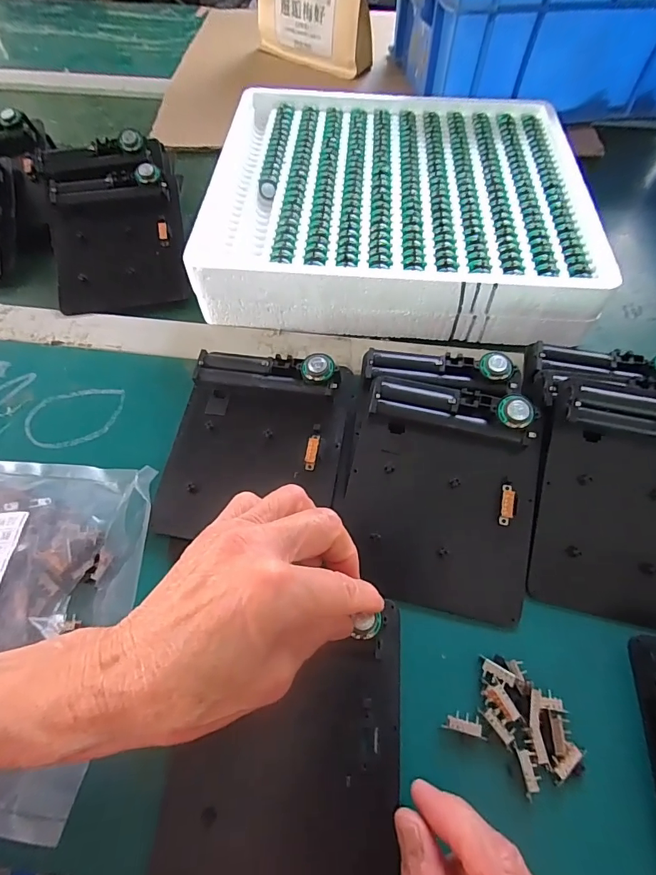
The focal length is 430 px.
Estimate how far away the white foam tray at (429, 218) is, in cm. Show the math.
Edges: (183, 252), (621, 278)
Actual size ~ 41.0 cm
Size in the image = sqrt((621 - 183)**2 + (278 - 252)**2) = 439 px
Distance from the camera = focal length * actual size / size in the image = 430 * 41.0 / 439 = 40.2 cm
